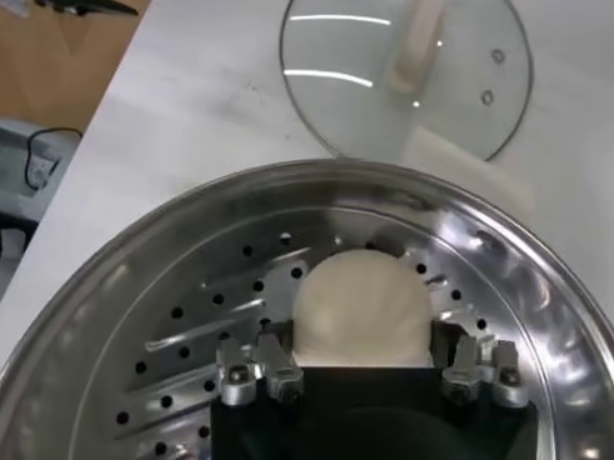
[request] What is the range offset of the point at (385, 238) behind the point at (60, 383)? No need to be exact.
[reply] 5 centimeters
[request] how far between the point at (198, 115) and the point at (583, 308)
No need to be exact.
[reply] 38 centimeters
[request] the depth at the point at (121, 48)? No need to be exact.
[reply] 121 centimeters
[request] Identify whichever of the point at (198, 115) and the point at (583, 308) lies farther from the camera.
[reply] the point at (198, 115)
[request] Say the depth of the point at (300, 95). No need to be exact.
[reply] 44 centimeters
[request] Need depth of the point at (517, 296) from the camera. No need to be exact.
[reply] 22 centimeters
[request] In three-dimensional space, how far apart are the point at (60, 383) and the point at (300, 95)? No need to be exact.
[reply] 34 centimeters
